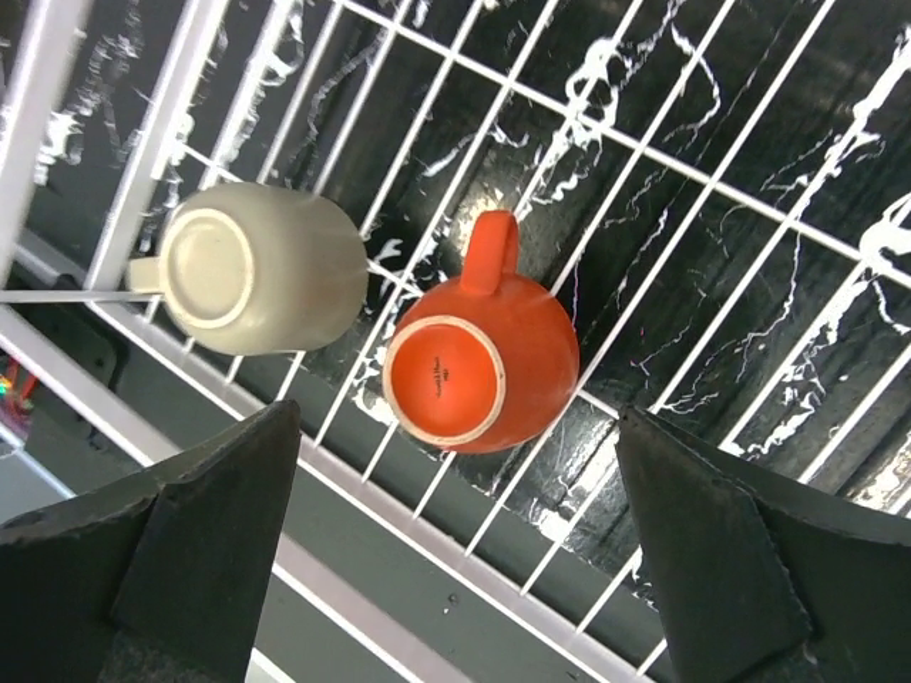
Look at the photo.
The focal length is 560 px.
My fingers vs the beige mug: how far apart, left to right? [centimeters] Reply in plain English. Estimate: 6 cm left.
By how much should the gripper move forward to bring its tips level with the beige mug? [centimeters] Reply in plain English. Around 5 cm to go.
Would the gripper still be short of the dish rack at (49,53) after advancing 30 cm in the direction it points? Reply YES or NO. NO
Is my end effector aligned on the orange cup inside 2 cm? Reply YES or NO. YES
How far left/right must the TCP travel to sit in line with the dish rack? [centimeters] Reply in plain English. 14 cm left, more or less.
